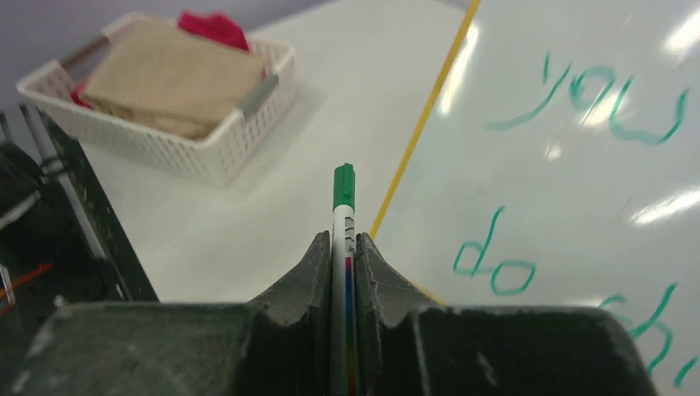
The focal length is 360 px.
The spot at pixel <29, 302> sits 13.6 inches from the camera.
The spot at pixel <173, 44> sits 17.4 inches from the camera.
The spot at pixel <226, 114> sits 16.4 inches from the camera.
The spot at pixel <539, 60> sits 9.8 inches from the camera.
